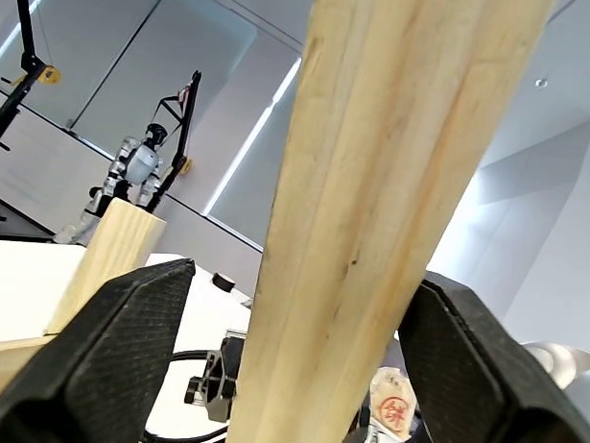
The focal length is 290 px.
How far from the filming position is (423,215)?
65 millimetres

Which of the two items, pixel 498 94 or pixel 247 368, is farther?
pixel 247 368

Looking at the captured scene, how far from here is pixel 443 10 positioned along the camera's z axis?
5.7 cm

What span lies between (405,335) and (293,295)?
0.037 meters

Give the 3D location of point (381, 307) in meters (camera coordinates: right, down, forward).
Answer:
(0.021, 0.021, 0.071)

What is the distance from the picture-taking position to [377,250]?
66mm

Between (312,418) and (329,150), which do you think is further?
(312,418)

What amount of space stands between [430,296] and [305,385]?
41 millimetres

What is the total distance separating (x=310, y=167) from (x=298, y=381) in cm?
5.8

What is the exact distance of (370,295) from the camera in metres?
0.069

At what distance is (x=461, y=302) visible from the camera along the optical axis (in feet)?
0.221

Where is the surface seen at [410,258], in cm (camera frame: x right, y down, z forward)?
(2.7, 0.9, 6.7)

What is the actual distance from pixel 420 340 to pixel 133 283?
0.239ft

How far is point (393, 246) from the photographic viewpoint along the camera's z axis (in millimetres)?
66

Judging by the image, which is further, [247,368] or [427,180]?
[247,368]

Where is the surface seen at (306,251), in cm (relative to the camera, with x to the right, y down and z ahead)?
(0.3, 0.7, 6.8)

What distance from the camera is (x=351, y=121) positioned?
62mm

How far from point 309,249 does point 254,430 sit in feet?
0.222

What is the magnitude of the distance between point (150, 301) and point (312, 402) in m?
0.057

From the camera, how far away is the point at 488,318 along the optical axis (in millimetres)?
63

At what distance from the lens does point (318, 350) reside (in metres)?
0.074
